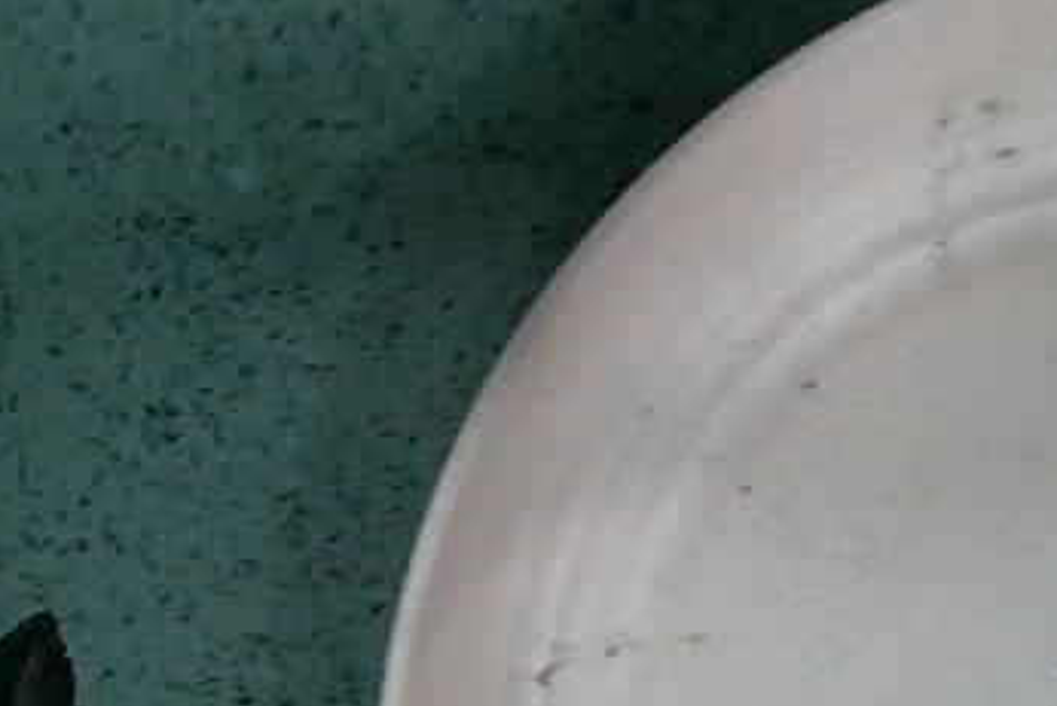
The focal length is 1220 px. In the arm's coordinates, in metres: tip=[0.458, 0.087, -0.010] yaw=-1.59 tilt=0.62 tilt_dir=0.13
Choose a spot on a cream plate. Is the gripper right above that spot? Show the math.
Cream plate: at (1012, 328)
Spot straight below the gripper: (564, 601)
Offset right in the image ≈ 0.065 m
Offset up in the image ≈ 0.041 m
Image right, in the arm's axes = (cos(yaw), sin(yaw)) = (cos(-1.59), sin(-1.59)) = (-0.019, -1.000)
Image up, in the arm's axes = (-sin(yaw), cos(yaw)) = (1.000, -0.019)
Move = offset right × image right + offset up × image up = 0.065 × (-0.019, -1.000) + 0.041 × (1.000, -0.019) = (0.040, -0.066) m
New position = tip + move = (0.458, 0.087) + (0.040, -0.066) = (0.498, 0.021) m
Distance to move = √(0.040² + (-0.066)²) = 0.077 m
Lined up (within 0.02 m)? 0.077 ≥ 0.02, so no
